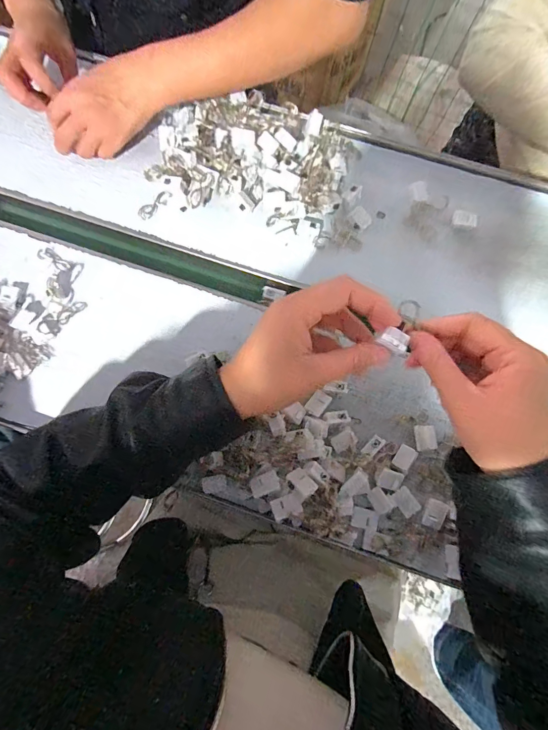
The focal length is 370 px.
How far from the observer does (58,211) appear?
0.467 metres

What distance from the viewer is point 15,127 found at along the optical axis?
0.488m

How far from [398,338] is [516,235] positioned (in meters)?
0.326

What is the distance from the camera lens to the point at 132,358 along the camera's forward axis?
42.6 centimetres

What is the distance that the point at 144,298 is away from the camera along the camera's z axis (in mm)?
445

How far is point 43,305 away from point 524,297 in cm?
56.8

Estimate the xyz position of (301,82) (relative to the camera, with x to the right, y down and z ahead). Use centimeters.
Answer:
(8.7, -91.3, 121.0)

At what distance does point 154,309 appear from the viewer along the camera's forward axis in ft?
1.433

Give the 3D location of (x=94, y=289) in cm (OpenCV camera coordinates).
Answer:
(-21.6, -9.0, 45.0)

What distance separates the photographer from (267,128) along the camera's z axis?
458mm

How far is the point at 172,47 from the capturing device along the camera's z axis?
0.419 meters

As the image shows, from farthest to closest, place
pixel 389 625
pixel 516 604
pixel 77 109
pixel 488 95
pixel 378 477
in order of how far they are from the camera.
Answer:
pixel 389 625, pixel 488 95, pixel 77 109, pixel 378 477, pixel 516 604

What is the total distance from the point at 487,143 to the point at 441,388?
0.542 m

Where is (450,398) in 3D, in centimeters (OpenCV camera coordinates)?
(12.2, 2.3, 25.8)

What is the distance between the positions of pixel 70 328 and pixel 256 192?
277 mm

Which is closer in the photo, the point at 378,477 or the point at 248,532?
the point at 378,477

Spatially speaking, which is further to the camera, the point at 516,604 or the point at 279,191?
the point at 279,191

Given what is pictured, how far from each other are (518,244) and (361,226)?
194 mm

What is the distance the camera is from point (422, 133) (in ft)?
4.372

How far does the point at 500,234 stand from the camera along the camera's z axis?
0.459m

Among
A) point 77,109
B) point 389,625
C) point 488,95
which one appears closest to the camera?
point 77,109

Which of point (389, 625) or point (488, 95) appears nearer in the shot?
point (488, 95)

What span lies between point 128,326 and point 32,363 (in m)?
0.111
